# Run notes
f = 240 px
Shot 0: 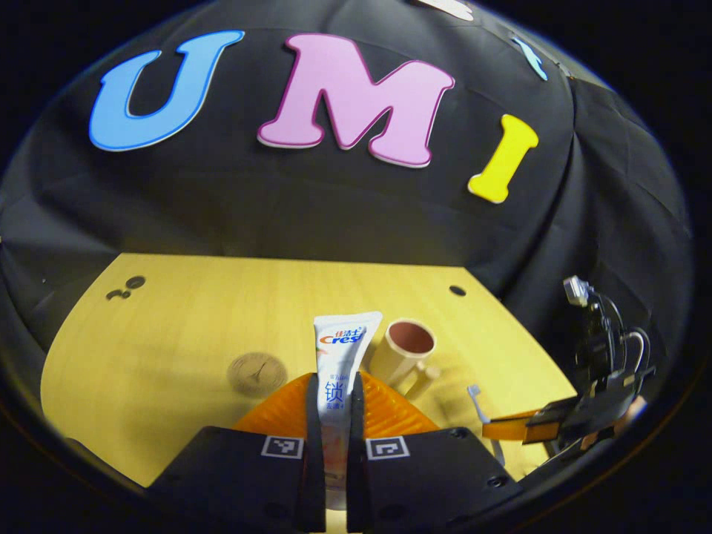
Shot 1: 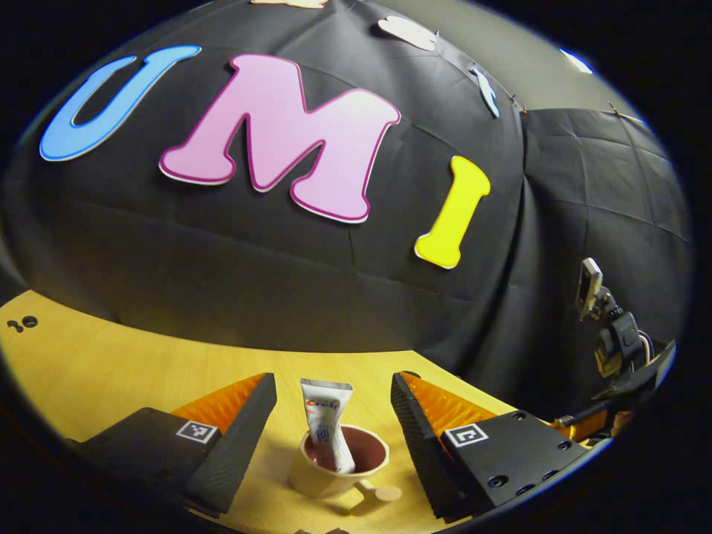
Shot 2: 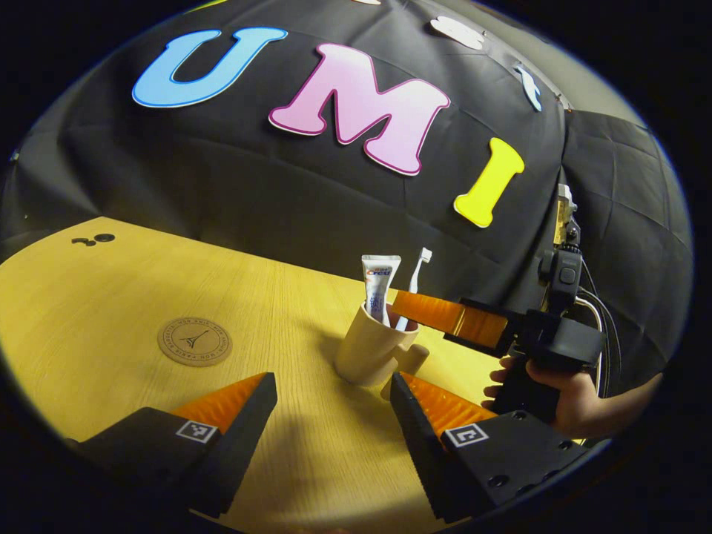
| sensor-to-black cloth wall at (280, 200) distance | 463 millimeters |
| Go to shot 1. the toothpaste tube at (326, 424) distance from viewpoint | 159 millimeters |
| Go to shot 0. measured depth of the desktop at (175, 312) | 344 millimeters |
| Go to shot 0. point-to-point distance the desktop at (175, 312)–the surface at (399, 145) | 576 millimeters |
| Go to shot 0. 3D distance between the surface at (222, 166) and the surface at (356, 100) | 290 millimeters |
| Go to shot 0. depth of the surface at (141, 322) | 290 millimeters |
